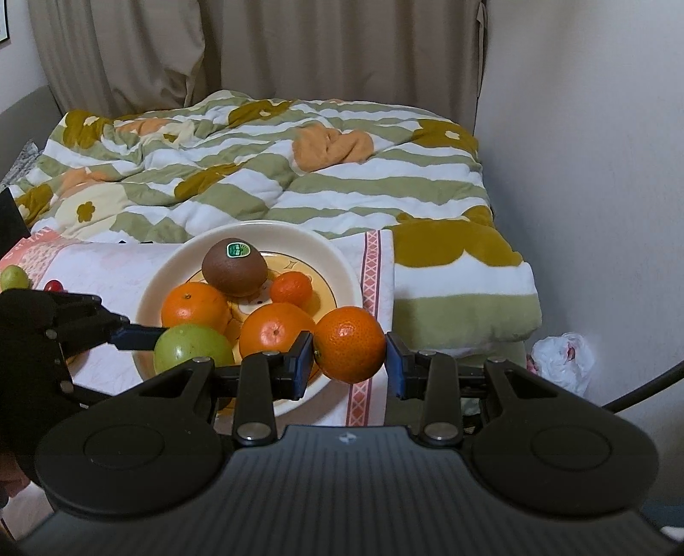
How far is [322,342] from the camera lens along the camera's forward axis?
0.136 metres

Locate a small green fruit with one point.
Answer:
[14, 277]

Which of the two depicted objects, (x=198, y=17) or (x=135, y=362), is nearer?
(x=135, y=362)

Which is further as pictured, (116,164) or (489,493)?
(116,164)

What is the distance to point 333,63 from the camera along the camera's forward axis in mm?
1115

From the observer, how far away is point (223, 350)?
0.624 feet

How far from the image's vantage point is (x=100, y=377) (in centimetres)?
22.0

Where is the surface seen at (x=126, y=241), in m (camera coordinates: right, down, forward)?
(-0.490, -0.051, 0.589)

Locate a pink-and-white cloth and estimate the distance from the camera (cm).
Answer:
(107, 269), 31.1 cm

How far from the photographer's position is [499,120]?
0.883 m

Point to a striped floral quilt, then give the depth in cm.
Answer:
(299, 170), 76.6 cm

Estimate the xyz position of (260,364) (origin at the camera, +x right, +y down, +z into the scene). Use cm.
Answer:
(-2.7, 3.1, 9.4)

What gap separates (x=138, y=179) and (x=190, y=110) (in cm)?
48.2

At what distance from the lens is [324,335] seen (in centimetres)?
13.6

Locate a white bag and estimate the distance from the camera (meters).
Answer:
(560, 355), 0.500 meters

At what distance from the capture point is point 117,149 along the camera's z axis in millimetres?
836

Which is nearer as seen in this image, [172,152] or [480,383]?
[480,383]

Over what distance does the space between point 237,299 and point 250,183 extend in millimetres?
460

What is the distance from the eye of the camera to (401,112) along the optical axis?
1021mm

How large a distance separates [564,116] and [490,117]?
45.5cm

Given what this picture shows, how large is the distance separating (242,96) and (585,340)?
142.6 cm
